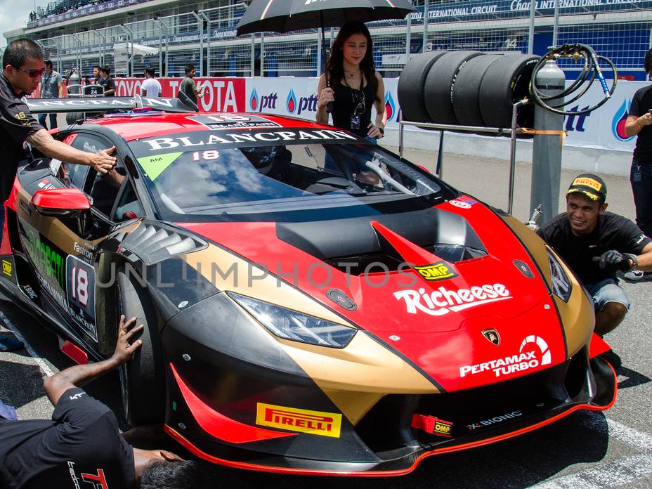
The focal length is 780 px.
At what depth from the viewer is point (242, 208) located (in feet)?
11.2

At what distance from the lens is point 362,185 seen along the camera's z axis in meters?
3.93

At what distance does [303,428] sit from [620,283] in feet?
13.4

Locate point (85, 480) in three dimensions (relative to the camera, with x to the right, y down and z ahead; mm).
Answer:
(-801, 786, 2502)

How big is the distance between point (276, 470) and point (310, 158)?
1.87 meters

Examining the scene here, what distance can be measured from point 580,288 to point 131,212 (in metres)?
1.99

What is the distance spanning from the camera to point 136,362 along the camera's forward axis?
2.89 meters

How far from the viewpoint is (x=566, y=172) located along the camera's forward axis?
39.1 feet

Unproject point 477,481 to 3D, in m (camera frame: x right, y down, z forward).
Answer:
(0.56, 0.89, 2.96)

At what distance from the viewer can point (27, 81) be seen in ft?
13.3

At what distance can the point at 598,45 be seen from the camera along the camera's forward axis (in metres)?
13.8

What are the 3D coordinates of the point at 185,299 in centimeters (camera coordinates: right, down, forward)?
(-51, 20, 281)

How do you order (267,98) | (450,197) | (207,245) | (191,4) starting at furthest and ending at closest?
(191,4) → (267,98) → (450,197) → (207,245)

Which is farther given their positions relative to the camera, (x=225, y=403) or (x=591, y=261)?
(x=591, y=261)

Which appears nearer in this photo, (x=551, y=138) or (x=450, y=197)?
(x=450, y=197)

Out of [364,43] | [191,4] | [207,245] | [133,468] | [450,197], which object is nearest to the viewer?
[133,468]

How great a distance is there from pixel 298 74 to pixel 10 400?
51.7 feet

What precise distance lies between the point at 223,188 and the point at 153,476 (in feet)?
4.74

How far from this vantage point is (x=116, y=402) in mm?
3590

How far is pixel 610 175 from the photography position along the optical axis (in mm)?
11560

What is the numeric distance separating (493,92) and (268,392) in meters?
4.03

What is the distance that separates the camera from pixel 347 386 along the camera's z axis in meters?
2.53

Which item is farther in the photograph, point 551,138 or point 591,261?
point 551,138
